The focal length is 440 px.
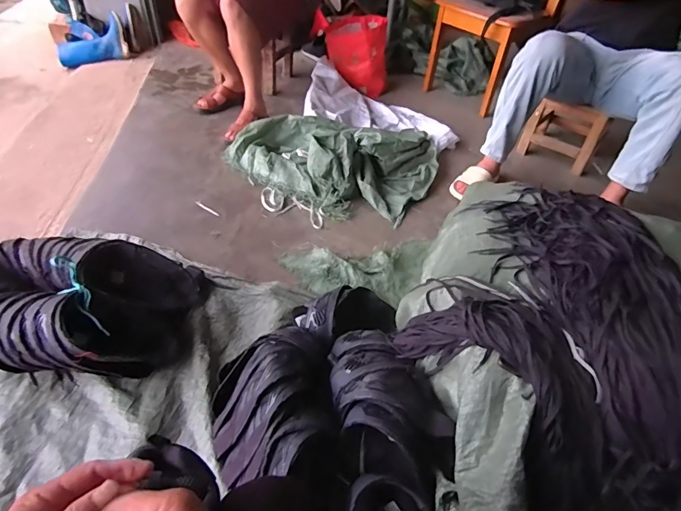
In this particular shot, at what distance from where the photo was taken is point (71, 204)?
1494 millimetres

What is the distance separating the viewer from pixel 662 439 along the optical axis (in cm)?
61.2

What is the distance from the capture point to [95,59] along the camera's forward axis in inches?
95.65

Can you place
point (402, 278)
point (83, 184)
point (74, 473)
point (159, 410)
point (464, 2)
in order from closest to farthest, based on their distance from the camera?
point (74, 473) → point (159, 410) → point (402, 278) → point (83, 184) → point (464, 2)

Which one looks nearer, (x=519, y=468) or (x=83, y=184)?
(x=519, y=468)

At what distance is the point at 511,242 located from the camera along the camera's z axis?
942 millimetres

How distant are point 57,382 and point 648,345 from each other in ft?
3.689

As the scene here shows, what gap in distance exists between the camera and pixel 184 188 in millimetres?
1530

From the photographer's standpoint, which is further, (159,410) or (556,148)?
(556,148)

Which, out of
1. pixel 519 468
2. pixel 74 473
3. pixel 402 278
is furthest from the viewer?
pixel 402 278

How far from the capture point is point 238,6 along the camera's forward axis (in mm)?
1676

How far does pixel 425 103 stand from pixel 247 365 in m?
1.953

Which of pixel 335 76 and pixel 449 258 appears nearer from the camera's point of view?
pixel 449 258

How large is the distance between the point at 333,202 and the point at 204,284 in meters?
0.541

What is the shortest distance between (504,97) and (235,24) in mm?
1029

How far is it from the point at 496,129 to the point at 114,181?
1.331 m

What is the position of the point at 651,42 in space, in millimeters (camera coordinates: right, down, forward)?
(1077, -734, 1497)

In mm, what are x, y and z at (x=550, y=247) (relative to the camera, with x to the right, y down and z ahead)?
(436, -15, 898)

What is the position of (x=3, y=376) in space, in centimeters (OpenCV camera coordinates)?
(-71.7, 25.8, 95.4)

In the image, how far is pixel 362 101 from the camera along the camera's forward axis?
2.112 metres

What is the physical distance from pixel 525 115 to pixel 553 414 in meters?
1.116

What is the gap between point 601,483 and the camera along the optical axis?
0.664 meters

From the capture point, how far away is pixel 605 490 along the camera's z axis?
66.3 cm
